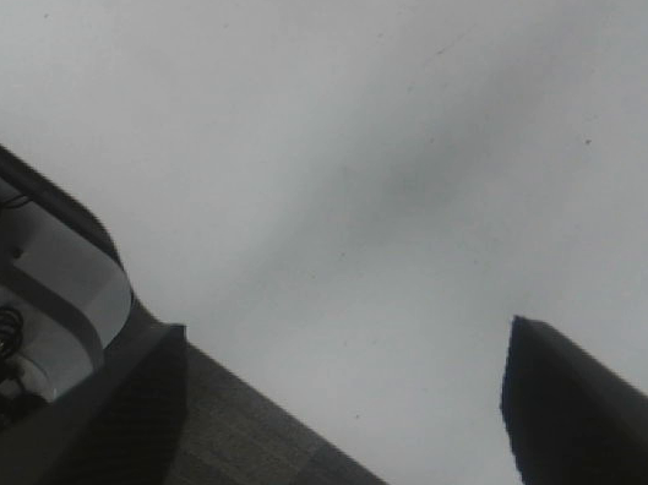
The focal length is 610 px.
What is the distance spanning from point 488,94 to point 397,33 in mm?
54

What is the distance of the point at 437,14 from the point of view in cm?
28.1

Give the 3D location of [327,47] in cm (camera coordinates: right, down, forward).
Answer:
(0.2, -9.0, 27.8)

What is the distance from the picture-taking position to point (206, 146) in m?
0.283

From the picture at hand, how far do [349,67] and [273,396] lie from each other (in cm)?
16.8

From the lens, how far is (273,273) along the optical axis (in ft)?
0.995

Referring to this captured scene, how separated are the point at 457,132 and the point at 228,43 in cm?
11.7

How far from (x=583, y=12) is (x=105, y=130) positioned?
23.3cm

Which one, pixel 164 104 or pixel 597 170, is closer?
pixel 164 104

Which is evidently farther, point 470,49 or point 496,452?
point 496,452

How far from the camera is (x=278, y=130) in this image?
28.5 centimetres

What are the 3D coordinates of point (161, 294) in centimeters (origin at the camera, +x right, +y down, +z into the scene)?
(-7.8, 2.5, 29.9)

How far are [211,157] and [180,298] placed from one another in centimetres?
7.0

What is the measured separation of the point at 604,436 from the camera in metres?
0.083

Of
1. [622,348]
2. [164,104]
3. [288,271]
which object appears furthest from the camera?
[622,348]

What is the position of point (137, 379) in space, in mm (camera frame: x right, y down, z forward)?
(-28, 21, 96)

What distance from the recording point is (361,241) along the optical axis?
1.000ft

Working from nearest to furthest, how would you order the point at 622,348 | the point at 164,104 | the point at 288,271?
1. the point at 164,104
2. the point at 288,271
3. the point at 622,348

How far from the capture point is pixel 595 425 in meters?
0.086

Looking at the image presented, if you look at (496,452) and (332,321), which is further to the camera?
(496,452)

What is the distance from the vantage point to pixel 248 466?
1.081 meters

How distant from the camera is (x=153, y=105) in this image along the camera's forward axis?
275mm

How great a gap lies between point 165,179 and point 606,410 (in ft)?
0.773
